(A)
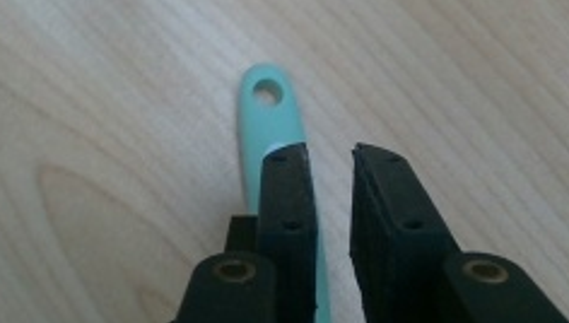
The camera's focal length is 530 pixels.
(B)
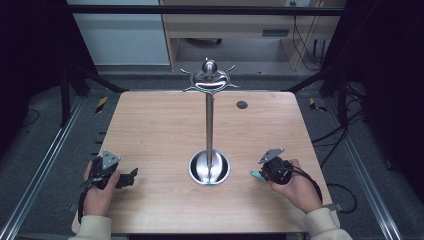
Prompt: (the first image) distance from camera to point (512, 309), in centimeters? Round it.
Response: 6 centimeters

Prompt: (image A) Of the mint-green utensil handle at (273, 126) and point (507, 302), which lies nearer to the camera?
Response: Point (507, 302)

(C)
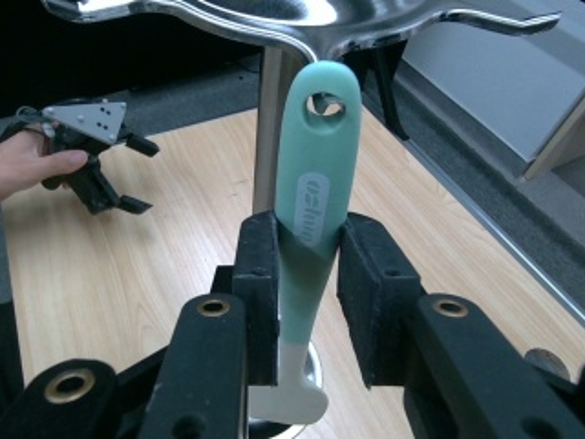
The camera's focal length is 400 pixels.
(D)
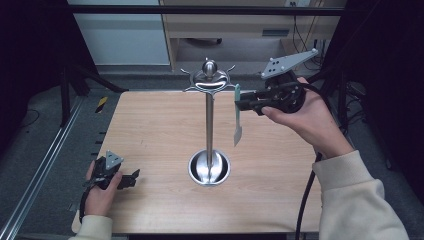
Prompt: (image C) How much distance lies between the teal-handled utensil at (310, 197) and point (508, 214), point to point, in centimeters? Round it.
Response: 154 centimeters

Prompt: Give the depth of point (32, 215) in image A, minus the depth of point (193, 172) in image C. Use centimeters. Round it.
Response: -46 centimeters

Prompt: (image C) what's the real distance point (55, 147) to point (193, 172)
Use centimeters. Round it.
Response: 20 centimeters

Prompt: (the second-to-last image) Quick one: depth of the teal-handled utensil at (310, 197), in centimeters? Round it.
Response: 9 centimeters

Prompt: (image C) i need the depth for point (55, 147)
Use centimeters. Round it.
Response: 42 centimeters

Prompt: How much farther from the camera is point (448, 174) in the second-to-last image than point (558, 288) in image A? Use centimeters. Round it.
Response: 139 centimeters

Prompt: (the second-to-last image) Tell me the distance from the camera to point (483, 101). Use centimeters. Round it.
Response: 158 centimeters

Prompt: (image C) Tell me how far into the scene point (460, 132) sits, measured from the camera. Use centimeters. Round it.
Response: 168 centimeters

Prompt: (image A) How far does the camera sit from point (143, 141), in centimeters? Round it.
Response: 14 centimeters

